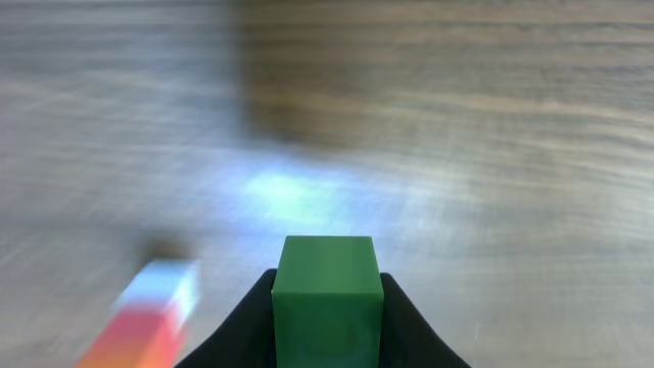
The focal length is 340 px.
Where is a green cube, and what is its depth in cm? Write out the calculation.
Pixel: (328, 291)
Edge pixels: (273, 302), (382, 302)
Span in pixels = 382 - 273 = 109 px
Real span ~ 2.7 cm
Depth = focal length * real span / span in pixels = 340 * 2.7 / 109 = 8.4 cm
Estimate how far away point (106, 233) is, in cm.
17.8
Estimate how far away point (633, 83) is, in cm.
15.6
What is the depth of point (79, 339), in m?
0.206
